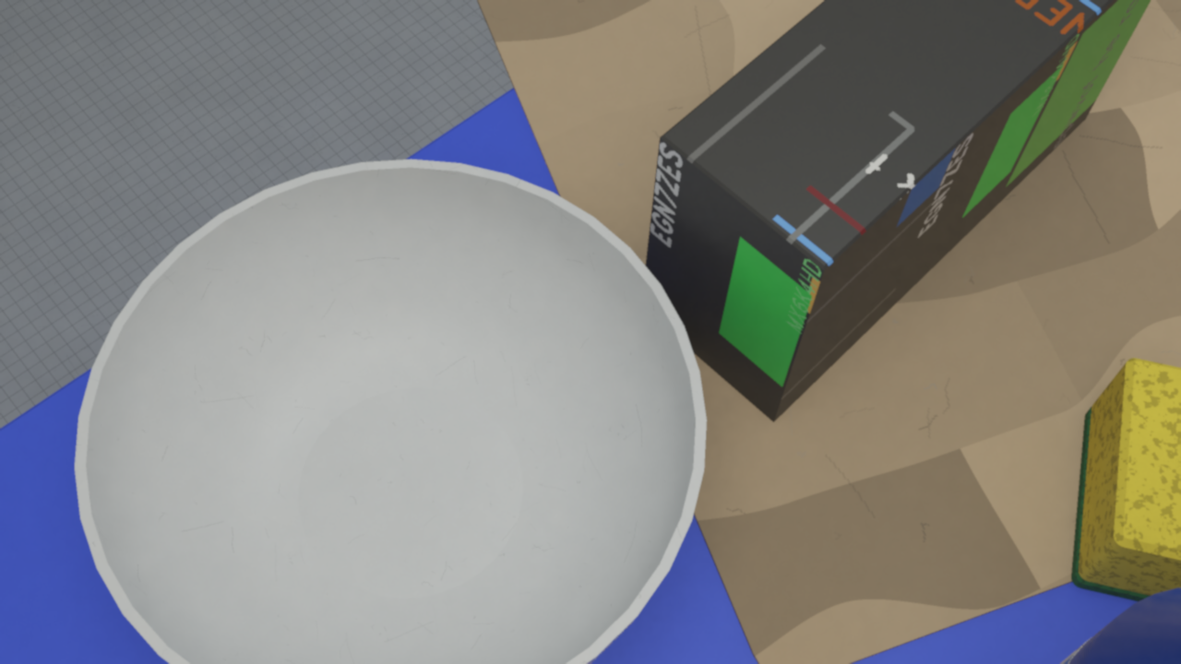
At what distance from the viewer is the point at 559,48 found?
532mm

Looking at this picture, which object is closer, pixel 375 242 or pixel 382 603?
pixel 382 603

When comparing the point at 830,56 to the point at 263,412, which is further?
the point at 263,412

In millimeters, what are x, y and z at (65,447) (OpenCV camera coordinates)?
(-167, 37, 455)

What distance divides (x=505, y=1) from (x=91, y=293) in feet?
2.67

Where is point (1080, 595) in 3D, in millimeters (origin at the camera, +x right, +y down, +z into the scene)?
(151, 81, 440)

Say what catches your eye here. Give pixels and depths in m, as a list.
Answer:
- bowl [391, 429]: 0.456 m

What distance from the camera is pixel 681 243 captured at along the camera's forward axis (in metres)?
0.43

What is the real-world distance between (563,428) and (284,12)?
1040 millimetres

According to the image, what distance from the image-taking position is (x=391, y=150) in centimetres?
132.0

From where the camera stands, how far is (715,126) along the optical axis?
0.40m

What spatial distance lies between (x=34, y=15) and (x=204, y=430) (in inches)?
42.76

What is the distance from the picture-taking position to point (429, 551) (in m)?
0.44

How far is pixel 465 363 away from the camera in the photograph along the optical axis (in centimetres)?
46.6

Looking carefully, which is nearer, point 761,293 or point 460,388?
point 761,293

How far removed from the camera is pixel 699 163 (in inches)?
15.35

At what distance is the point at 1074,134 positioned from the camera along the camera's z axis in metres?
0.52

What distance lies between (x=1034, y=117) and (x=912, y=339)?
8.2cm
